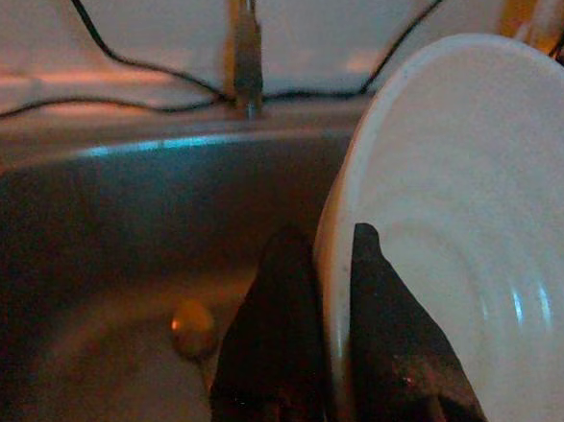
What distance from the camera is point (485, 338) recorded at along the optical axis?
157 mm

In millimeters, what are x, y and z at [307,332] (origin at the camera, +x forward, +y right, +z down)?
(62, 4, 20)

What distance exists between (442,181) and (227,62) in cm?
31.5

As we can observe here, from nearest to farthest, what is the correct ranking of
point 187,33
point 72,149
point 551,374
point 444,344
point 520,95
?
point 444,344, point 520,95, point 551,374, point 72,149, point 187,33

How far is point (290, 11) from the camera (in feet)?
1.313

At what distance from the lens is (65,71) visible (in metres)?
0.373

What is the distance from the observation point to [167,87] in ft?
1.286

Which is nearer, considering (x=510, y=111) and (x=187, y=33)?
(x=510, y=111)

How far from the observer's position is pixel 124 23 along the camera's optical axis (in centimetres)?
35.9

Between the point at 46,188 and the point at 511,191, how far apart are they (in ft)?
1.034

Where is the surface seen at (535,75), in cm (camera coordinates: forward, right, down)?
(12.2, 8.0, -4.3)

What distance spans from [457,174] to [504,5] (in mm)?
425

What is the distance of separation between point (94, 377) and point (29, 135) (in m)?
0.214

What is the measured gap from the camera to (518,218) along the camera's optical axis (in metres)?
0.156

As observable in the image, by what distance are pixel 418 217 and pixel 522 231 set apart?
0.049m

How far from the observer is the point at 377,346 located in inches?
2.35

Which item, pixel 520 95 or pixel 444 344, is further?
pixel 520 95

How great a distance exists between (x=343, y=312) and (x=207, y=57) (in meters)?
0.380

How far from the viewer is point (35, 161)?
0.301 metres

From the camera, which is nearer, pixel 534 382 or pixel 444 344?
pixel 444 344

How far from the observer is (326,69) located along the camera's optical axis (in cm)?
43.9

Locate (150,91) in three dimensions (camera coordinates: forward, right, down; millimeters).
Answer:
(389, -132, -119)

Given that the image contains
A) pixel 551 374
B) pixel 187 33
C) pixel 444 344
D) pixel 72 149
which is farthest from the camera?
pixel 187 33
